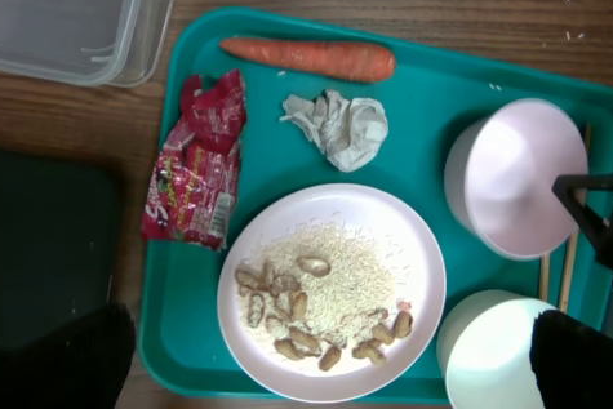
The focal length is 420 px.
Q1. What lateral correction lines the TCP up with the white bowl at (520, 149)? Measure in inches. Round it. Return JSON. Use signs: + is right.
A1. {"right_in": 6}

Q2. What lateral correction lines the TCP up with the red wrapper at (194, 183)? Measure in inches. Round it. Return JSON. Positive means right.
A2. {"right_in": -4}

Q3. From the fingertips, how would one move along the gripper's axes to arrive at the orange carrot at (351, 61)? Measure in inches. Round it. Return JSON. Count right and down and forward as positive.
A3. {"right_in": 1, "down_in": -1, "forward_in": 9}

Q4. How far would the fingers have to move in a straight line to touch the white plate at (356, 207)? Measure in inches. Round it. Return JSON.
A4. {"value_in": 10}

